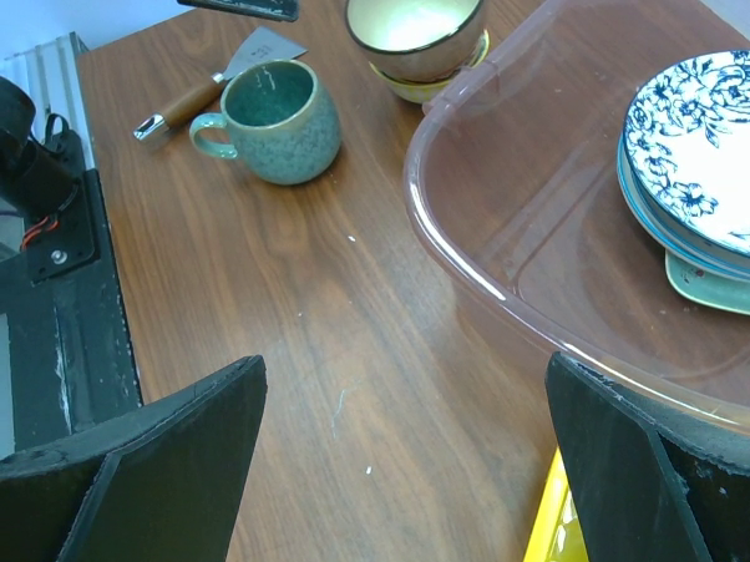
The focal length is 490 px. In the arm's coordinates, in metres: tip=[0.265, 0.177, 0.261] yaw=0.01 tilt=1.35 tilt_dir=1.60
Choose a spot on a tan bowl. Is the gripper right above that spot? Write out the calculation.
Tan bowl: at (419, 25)
Spot straight below the gripper: (444, 477)
Error right in the image ≈ -0.007 m
Error up in the image ≈ 0.416 m
Image right, in the arm's axes = (cos(yaw), sin(yaw)) = (cos(0.01), sin(0.01)) = (1.000, 0.010)
Image up, in the arm's axes = (-sin(yaw), cos(yaw)) = (-0.010, 1.000)
Move = error right × image right + error up × image up = -0.007 × (1.000, 0.010) + 0.416 × (-0.010, 1.000) = (-0.011, 0.416) m
Goal = tip + move = (0.265, 0.177) + (-0.011, 0.416) = (0.254, 0.593) m
Distance to move = √((-0.011)² + 0.416²) = 0.416 m
Lined up (within 0.02 m)? 0.416 ≥ 0.02, so no
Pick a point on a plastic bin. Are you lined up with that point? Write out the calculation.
Plastic bin: at (518, 211)
Spot straight below the gripper: (444, 477)
Error right in the image ≈ 0.078 m
Error up in the image ≈ 0.238 m
Image right, in the arm's axes = (cos(yaw), sin(yaw)) = (cos(0.01), sin(0.01)) = (1.000, 0.010)
Image up, in the arm's axes = (-sin(yaw), cos(yaw)) = (-0.010, 1.000)
Move = error right × image right + error up × image up = 0.078 × (1.000, 0.010) + 0.238 × (-0.010, 1.000) = (0.076, 0.239) m
Goal = tip + move = (0.265, 0.177) + (0.076, 0.239) = (0.341, 0.416) m
Distance to move = √(0.076² + 0.239²) = 0.251 m
Lined up (within 0.02 m)? 0.251 ≥ 0.02, so no
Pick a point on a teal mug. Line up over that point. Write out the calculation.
Teal mug: at (283, 87)
Spot straight below the gripper: (444, 477)
Error right in the image ≈ -0.144 m
Error up in the image ≈ 0.361 m
Image right, in the arm's axes = (cos(yaw), sin(yaw)) = (cos(0.01), sin(0.01)) = (1.000, 0.010)
Image up, in the arm's axes = (-sin(yaw), cos(yaw)) = (-0.010, 1.000)
Move = error right × image right + error up × image up = -0.144 × (1.000, 0.010) + 0.361 × (-0.010, 1.000) = (-0.148, 0.360) m
Goal = tip + move = (0.265, 0.177) + (-0.148, 0.360) = (0.117, 0.537) m
Distance to move = √((-0.148)² + 0.360²) = 0.389 m
Lined up to begin with (within 0.02 m)? 0.389 ≥ 0.02, so no
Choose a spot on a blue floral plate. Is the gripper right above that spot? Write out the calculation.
Blue floral plate: at (710, 136)
Spot straight below the gripper: (444, 477)
Error right in the image ≈ 0.225 m
Error up in the image ≈ 0.245 m
Image right, in the arm's axes = (cos(yaw), sin(yaw)) = (cos(0.01), sin(0.01)) = (1.000, 0.010)
Image up, in the arm's axes = (-sin(yaw), cos(yaw)) = (-0.010, 1.000)
Move = error right × image right + error up × image up = 0.225 × (1.000, 0.010) + 0.245 × (-0.010, 1.000) = (0.223, 0.247) m
Goal = tip + move = (0.265, 0.177) + (0.223, 0.247) = (0.488, 0.424) m
Distance to move = √(0.223² + 0.247²) = 0.333 m
Lined up (within 0.02 m)? 0.333 ≥ 0.02, so no
